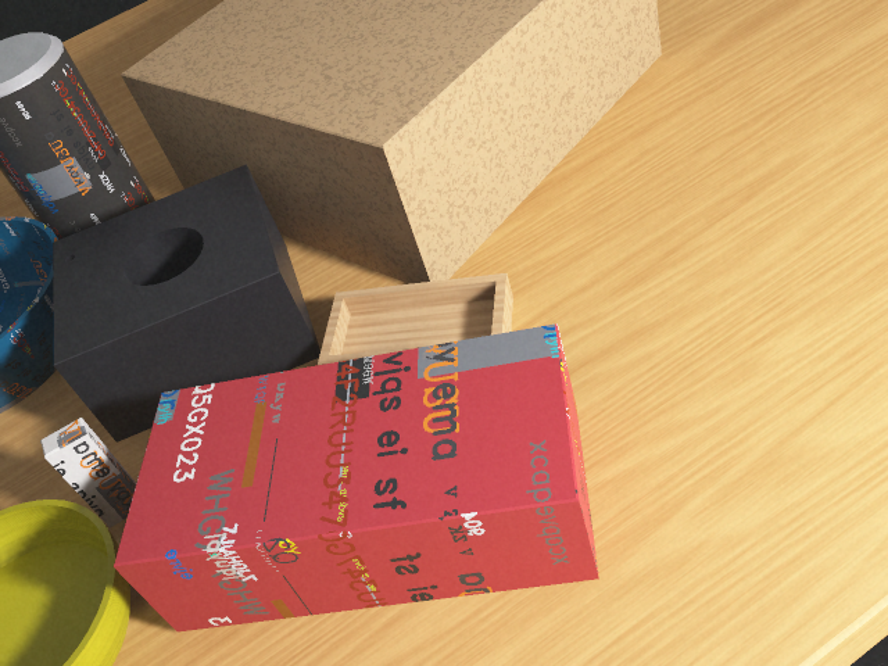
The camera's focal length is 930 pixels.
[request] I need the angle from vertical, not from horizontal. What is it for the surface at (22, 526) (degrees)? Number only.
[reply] 11
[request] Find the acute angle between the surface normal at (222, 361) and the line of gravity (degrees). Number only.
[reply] 90
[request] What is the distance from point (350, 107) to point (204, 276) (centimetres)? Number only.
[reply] 10.4
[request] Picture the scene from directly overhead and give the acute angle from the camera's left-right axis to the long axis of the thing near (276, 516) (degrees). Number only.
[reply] 0
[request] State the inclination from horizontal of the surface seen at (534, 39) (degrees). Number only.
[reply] 90
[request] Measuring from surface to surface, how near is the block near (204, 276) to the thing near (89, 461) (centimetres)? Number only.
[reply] 3.7
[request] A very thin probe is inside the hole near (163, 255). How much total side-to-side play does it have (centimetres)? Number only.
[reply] 4.1
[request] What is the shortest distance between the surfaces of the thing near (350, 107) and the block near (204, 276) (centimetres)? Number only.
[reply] 0.5
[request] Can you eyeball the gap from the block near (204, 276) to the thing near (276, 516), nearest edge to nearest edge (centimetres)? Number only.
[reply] 3.9
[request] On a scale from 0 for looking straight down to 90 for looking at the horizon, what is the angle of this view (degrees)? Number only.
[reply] 46
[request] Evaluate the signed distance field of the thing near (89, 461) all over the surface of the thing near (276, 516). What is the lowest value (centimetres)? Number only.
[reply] 2.8
